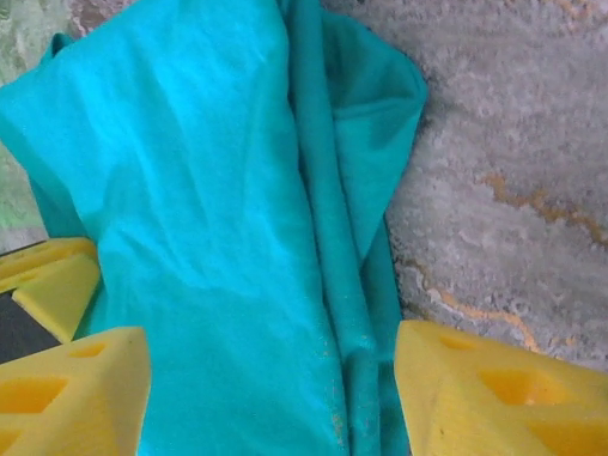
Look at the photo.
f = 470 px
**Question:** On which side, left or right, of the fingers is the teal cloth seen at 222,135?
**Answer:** Left

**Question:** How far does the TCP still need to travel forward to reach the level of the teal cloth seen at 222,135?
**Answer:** Approx. 0.048 m

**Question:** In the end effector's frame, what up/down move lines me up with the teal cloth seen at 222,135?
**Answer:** Up by 0.027 m

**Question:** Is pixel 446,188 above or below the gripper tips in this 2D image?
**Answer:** Above

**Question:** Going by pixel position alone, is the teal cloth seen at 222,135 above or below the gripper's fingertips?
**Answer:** Above

